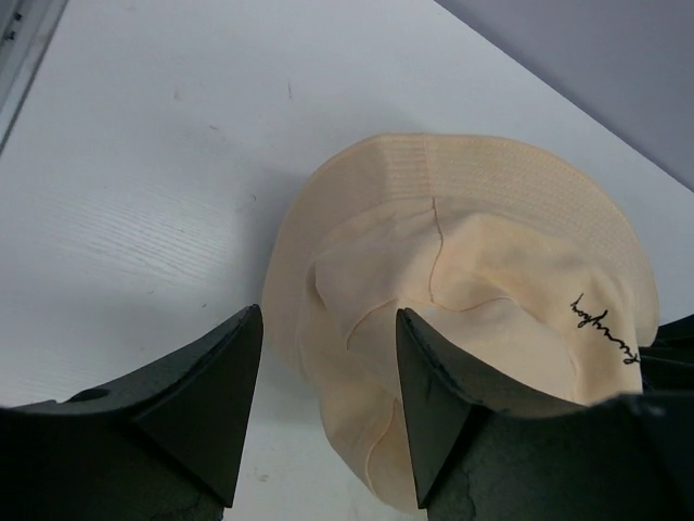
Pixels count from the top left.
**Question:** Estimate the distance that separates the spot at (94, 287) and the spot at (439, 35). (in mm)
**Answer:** 458 mm

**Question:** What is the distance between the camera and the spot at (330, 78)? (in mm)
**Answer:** 442 mm

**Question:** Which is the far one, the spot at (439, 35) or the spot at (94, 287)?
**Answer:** the spot at (439, 35)

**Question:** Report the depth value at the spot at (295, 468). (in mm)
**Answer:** 423 mm

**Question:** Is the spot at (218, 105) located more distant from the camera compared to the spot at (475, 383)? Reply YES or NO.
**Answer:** YES

